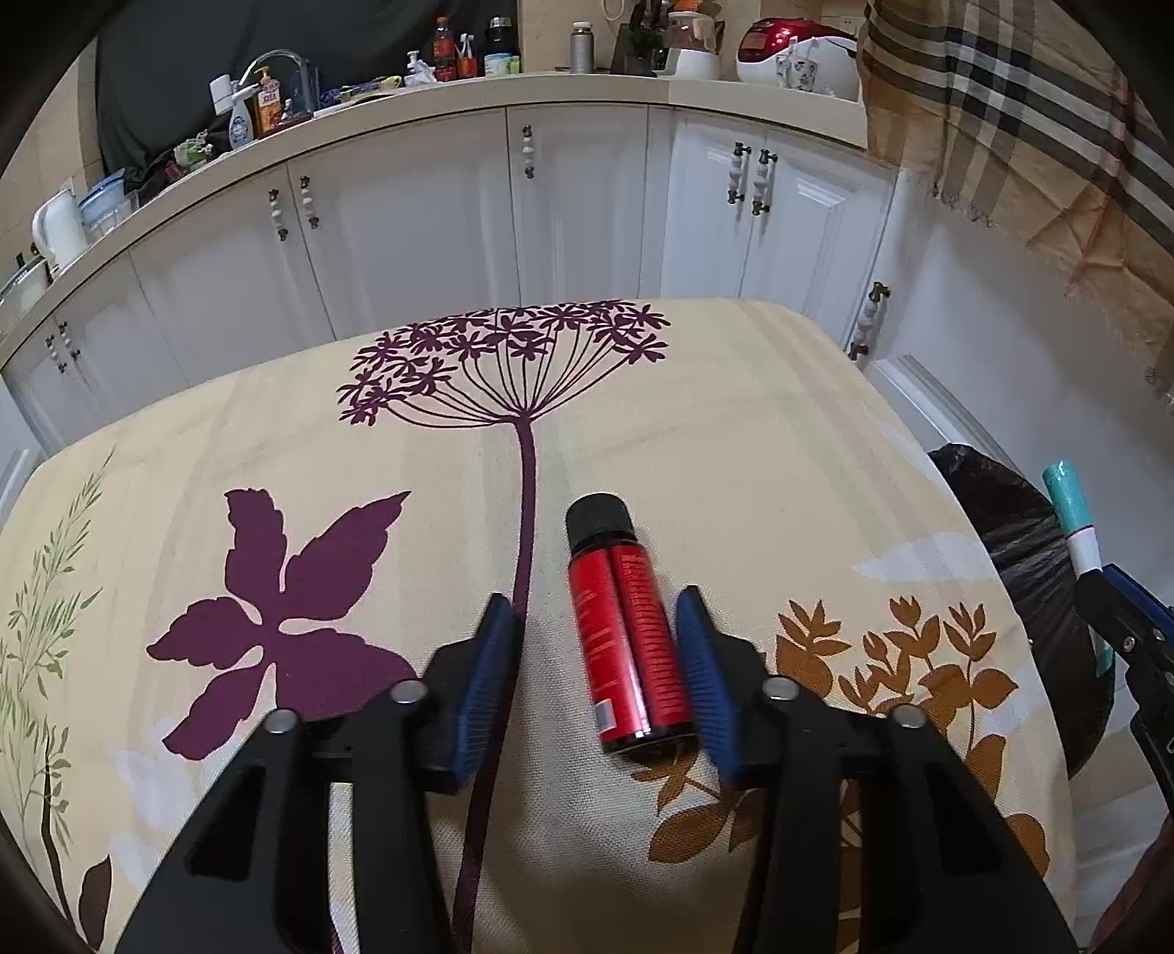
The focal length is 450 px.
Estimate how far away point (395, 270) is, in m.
0.801
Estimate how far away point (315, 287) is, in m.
0.748
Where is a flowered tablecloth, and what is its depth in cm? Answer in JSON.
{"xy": [771, 456], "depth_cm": 16.5}
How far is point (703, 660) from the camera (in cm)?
9.1
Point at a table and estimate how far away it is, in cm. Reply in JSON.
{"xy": [905, 502], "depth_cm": 14.9}
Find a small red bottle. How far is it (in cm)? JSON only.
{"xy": [629, 646], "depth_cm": 10.1}
